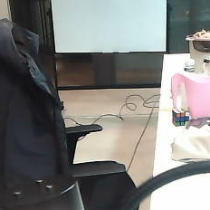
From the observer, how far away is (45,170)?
62.85 inches

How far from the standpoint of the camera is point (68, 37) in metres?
3.967

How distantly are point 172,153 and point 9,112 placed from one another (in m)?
0.625

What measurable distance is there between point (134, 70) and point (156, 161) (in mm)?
3576

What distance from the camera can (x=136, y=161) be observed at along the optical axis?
3083 mm

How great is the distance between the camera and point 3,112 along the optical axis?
1.565m

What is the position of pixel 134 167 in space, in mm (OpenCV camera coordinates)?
(215, 460, 2975)

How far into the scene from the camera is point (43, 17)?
4.830 m

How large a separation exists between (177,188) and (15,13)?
14.022 feet

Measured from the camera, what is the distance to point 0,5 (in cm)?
511.2

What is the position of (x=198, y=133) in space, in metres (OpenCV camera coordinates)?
(0.305, 0.092, 1.321)

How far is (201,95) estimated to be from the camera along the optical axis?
5.130 feet

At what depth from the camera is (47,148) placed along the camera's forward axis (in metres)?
1.599

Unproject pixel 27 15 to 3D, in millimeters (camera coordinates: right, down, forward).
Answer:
(-894, -1028, 4977)

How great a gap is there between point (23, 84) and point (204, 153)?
71.5 centimetres

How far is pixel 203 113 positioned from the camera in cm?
158.6

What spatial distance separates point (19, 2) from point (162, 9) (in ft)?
6.340
